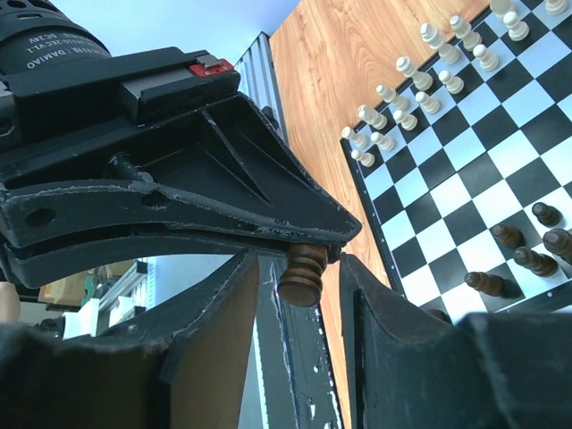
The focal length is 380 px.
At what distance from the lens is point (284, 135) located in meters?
0.624

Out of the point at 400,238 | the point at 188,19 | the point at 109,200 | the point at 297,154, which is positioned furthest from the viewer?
the point at 188,19

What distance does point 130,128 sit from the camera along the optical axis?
13.6 centimetres

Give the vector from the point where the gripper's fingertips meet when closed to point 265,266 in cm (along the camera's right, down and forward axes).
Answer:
(-3.3, 5.9, 41.4)

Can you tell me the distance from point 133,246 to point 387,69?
42.7cm

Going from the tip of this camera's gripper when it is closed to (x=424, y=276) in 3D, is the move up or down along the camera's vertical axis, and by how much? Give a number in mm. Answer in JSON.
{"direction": "down", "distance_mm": 40}

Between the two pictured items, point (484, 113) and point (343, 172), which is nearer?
point (484, 113)

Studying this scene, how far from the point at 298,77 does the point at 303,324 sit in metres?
0.397

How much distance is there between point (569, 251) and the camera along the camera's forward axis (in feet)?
0.768

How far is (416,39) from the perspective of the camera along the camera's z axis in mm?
452

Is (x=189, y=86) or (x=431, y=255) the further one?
(x=431, y=255)

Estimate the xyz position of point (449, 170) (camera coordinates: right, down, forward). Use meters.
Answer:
(0.155, -0.042, 0.354)

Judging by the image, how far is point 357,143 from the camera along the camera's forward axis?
44.9 cm

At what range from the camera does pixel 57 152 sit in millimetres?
121

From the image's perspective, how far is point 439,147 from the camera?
14.55 inches

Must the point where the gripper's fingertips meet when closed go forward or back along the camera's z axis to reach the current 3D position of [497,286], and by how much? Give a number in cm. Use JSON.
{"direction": "forward", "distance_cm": 13.8}

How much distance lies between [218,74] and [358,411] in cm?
13.0

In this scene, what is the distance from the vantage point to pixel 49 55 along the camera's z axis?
143 millimetres

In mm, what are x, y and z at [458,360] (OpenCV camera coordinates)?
(17, 14, 37)

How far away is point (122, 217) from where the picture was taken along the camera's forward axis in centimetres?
13.1

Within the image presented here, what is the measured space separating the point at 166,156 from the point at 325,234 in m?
0.070

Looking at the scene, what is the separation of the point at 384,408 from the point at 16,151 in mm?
122

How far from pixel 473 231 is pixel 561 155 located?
0.089m

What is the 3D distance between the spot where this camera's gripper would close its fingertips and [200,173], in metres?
0.051

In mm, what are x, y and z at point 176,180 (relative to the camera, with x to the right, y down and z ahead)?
(-41, -13, 148)

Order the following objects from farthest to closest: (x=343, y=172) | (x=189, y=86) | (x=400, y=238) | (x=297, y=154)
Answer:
(x=297, y=154), (x=343, y=172), (x=400, y=238), (x=189, y=86)

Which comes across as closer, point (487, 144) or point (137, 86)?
point (137, 86)
